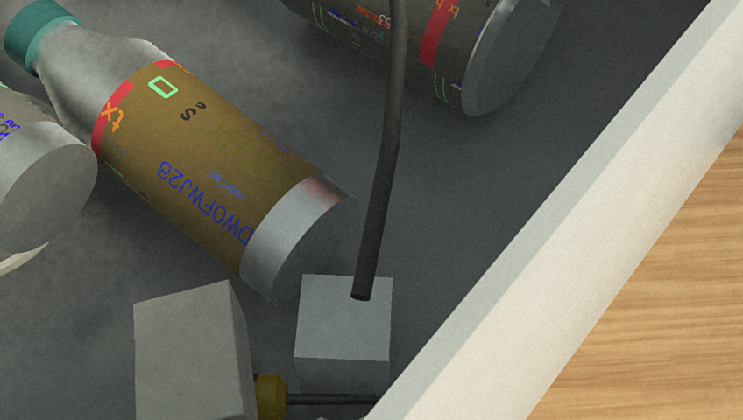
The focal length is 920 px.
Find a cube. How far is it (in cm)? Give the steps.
Position in the image: (343, 337)
Edge pixels: (340, 393), (345, 275)
Apparent span = sqrt((345 - 340)^2 + (393 - 275)^2) = 118 px
Actual span: about 4.4 cm
Depth = focal length * actual span / apparent span = 920 * 4.4 / 118 = 34.3 cm
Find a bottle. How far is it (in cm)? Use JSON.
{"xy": [187, 150], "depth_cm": 33.1}
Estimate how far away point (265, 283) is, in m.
0.326
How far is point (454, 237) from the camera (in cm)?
37.7
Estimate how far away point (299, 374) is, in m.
0.326
